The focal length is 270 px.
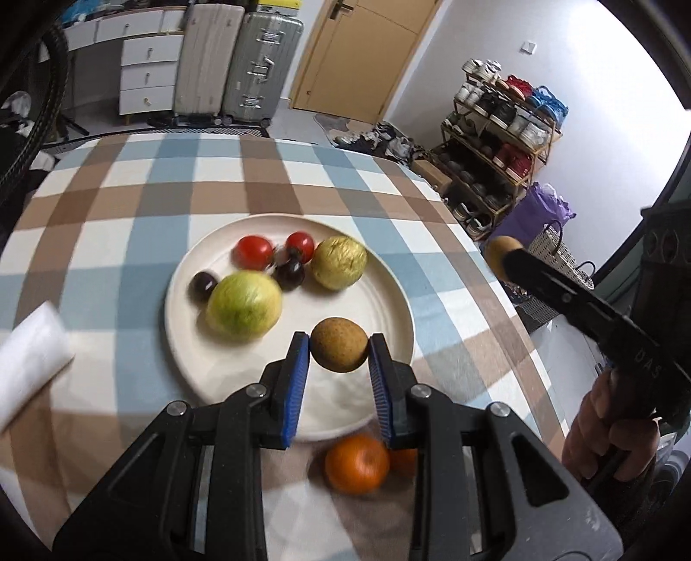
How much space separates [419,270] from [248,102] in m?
1.73

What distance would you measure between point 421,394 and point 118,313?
245 millimetres

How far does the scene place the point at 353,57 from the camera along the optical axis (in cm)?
183.5

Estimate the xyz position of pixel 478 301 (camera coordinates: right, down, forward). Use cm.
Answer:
(21.6, 4.7, 36.9)

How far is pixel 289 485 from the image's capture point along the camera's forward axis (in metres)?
0.15

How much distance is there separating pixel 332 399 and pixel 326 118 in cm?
255.2

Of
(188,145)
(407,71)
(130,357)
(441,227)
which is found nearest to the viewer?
(130,357)

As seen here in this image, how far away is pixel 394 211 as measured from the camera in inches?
17.37

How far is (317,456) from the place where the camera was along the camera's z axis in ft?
0.56

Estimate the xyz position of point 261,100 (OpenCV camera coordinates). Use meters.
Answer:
(-0.522, -1.164, 1.479)

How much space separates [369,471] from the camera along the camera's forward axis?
144 mm

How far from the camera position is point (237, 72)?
1237mm

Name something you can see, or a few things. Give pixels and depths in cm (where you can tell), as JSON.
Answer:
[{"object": "round brown fruit", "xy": [339, 348], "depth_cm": 12.4}, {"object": "white roll", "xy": [30, 367]}, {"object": "white plate", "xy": [388, 302], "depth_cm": 27.9}]

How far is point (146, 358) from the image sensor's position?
16.6 centimetres

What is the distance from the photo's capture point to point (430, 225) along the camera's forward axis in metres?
0.46

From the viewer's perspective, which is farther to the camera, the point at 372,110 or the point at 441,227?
the point at 372,110

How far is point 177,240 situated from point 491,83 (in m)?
1.95

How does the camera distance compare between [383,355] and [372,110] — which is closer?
[383,355]
